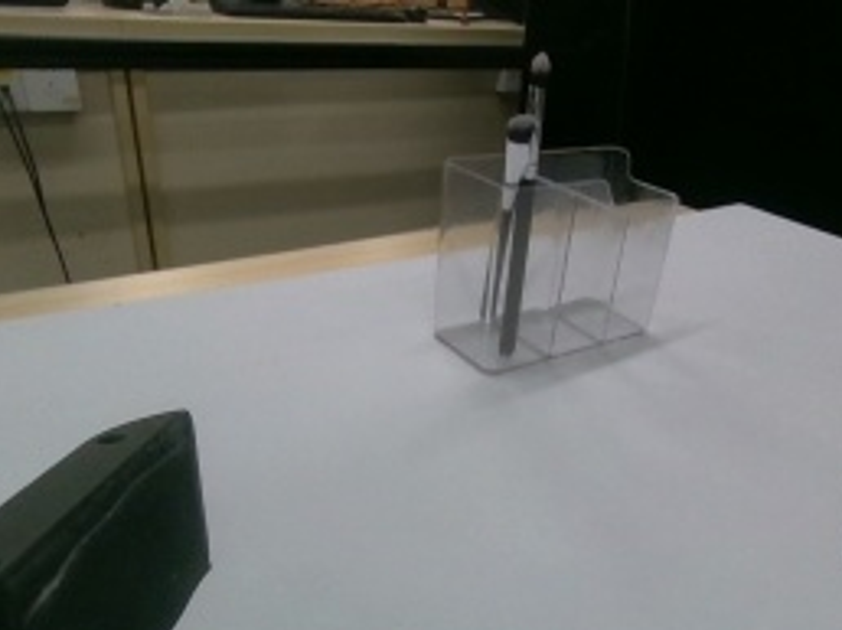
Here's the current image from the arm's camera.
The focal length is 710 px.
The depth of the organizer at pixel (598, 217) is 36.4 cm.
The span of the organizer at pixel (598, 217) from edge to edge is 13.1 cm.
